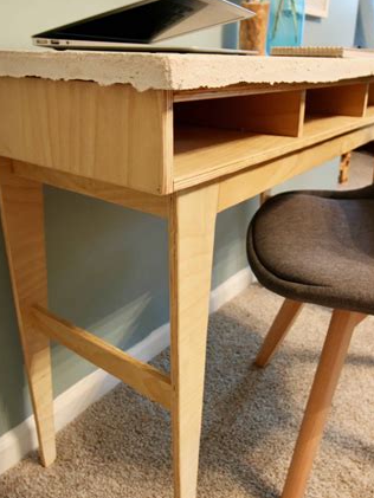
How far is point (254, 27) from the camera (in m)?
1.046
